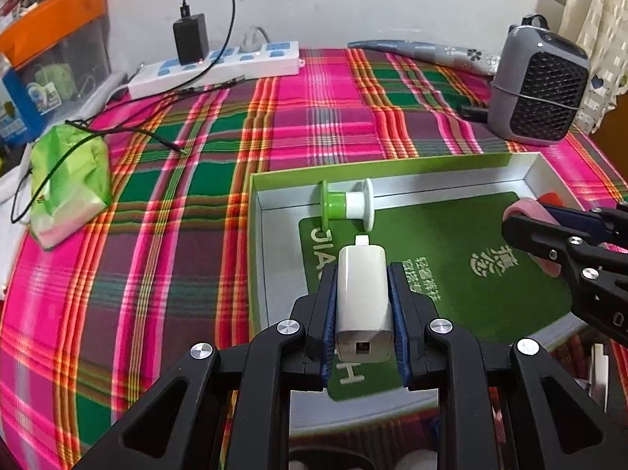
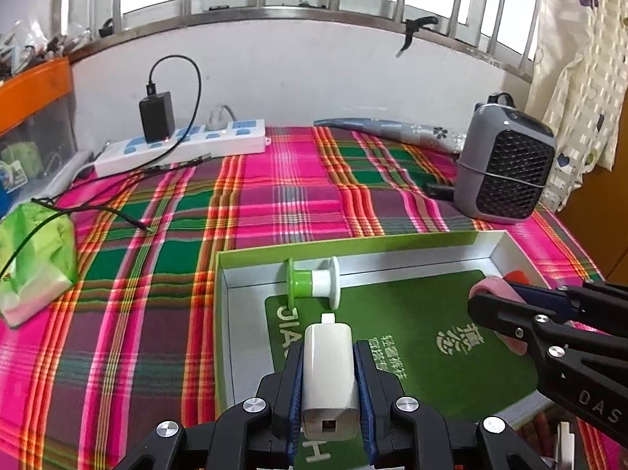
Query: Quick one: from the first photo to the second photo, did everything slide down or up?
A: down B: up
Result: A: down
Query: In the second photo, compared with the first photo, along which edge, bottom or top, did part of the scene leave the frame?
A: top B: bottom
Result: B: bottom
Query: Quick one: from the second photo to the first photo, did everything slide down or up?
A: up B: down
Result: A: up
